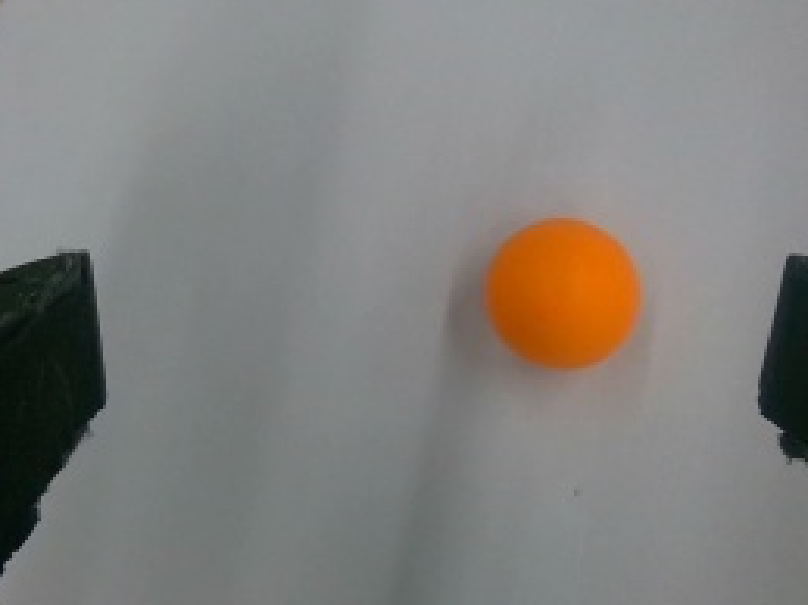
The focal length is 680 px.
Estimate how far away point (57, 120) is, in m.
0.260
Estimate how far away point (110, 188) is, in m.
0.248
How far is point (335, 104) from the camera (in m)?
0.236
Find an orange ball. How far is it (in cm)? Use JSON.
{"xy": [563, 279], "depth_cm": 16.9}
